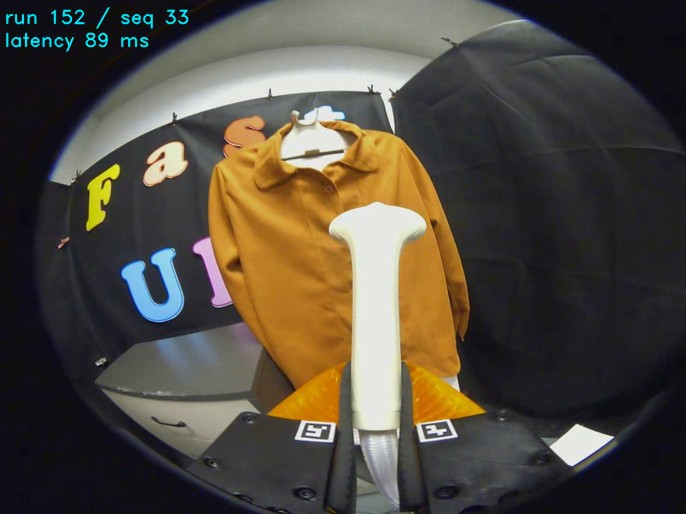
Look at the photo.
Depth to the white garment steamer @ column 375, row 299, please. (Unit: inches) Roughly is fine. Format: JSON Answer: {"result_in": 5}
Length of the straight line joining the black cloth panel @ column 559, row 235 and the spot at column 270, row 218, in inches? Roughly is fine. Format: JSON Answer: {"result_in": 27}
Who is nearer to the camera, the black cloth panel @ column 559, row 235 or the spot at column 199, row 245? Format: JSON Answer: {"result": "black cloth panel @ column 559, row 235"}
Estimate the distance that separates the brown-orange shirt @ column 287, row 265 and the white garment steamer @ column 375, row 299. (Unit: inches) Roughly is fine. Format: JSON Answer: {"result_in": 11}
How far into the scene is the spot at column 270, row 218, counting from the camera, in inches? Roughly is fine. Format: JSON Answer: {"result_in": 15}
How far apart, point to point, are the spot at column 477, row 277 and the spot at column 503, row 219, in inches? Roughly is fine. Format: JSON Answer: {"result_in": 11}
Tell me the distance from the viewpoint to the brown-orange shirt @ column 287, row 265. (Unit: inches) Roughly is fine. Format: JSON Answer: {"result_in": 15}
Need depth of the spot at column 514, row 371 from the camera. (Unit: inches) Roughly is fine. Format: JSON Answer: {"result_in": 23}
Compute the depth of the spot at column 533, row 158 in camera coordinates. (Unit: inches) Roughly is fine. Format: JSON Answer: {"result_in": 17}
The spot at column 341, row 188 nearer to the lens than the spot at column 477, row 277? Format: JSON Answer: {"result": true}
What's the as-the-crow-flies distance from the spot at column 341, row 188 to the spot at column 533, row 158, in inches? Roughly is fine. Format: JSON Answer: {"result_in": 22}
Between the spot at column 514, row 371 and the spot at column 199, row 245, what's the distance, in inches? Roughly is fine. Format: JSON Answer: {"result_in": 52}
